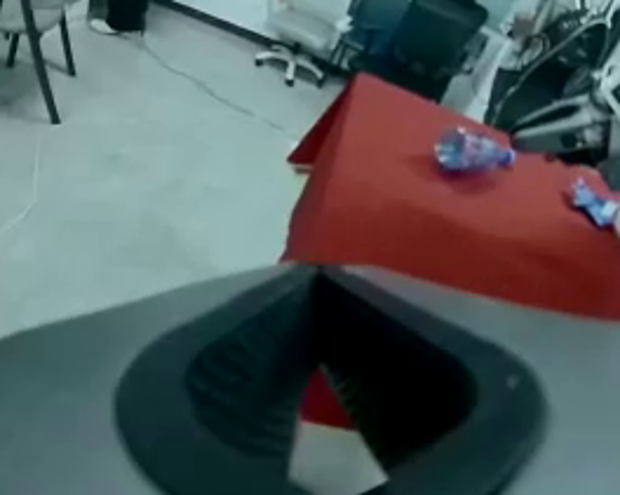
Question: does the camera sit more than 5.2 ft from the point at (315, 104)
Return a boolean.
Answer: true

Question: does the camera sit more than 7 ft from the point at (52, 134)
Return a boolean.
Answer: false

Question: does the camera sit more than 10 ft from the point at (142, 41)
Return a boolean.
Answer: false

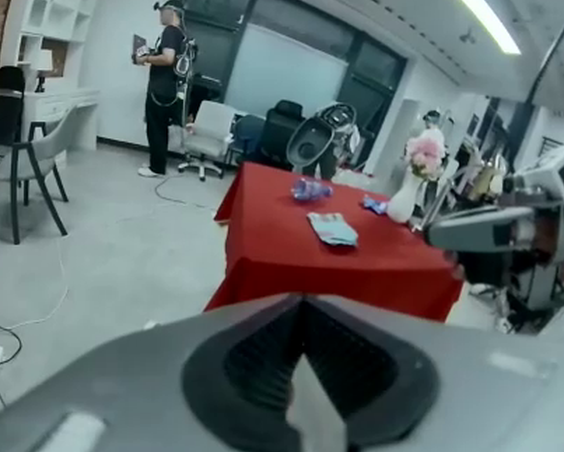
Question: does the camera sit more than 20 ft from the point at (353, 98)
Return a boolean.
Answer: false

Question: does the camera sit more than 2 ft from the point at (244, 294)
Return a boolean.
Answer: false

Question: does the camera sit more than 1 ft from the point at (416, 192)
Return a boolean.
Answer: true

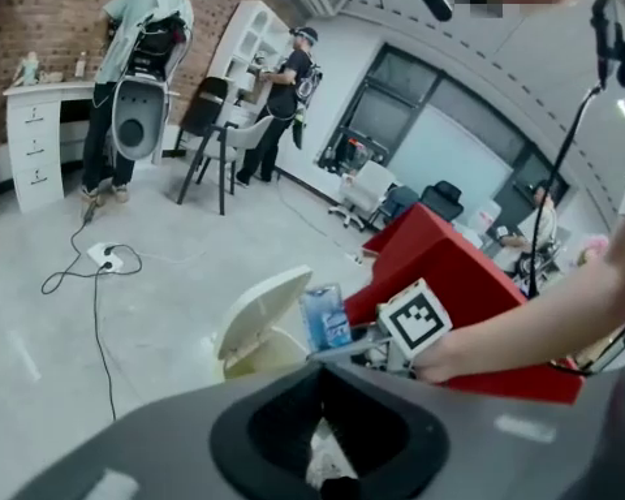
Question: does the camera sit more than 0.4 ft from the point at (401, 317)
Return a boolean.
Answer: true

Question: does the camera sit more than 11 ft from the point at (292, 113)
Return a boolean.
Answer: false

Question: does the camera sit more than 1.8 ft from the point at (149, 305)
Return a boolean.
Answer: true

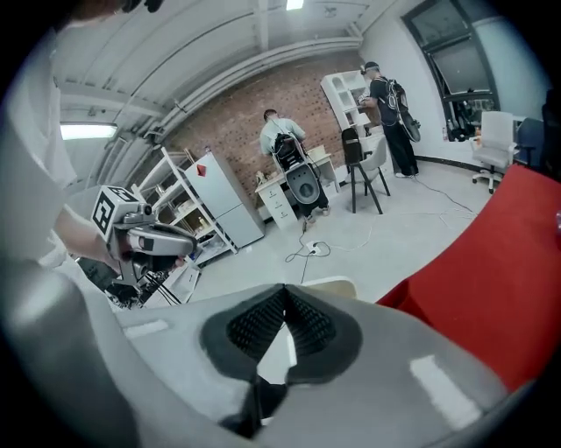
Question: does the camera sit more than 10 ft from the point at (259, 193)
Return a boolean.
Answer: false

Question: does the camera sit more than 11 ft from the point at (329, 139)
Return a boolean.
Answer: false

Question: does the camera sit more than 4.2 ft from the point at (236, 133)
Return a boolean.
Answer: true

